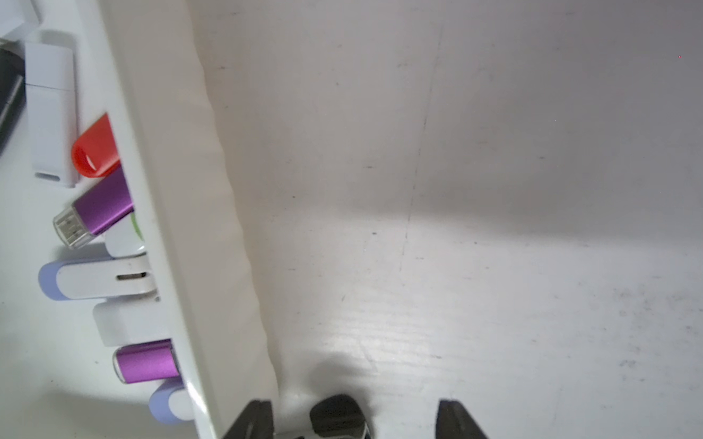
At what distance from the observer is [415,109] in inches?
5.31

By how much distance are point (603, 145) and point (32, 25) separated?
0.230m

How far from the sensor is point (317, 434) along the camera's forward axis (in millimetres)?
164

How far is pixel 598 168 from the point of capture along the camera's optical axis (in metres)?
0.131

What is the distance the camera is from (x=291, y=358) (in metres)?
0.165

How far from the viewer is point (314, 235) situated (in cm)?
15.0

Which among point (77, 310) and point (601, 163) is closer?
point (601, 163)

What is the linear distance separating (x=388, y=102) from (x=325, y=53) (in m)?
0.030

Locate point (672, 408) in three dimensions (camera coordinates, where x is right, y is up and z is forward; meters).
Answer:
(0.127, -0.070, 0.145)

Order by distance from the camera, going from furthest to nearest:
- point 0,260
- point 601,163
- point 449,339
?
point 0,260 > point 449,339 > point 601,163

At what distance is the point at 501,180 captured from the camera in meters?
0.136

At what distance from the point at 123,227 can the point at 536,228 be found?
0.173m

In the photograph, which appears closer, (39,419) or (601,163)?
(601,163)

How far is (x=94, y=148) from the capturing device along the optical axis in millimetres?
151

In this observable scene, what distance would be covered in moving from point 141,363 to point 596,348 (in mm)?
200

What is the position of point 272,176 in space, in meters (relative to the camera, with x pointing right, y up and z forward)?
(-0.033, 0.017, 0.148)

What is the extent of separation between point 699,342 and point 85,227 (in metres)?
0.256

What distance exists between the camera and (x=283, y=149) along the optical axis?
5.69 inches

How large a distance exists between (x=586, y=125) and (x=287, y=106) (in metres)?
0.110

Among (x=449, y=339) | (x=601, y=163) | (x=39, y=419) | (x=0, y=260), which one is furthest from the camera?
(x=39, y=419)

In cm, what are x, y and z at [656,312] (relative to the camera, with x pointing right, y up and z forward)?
(11.5, -3.3, 13.8)

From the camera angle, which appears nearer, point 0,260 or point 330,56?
point 330,56

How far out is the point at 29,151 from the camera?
158 millimetres
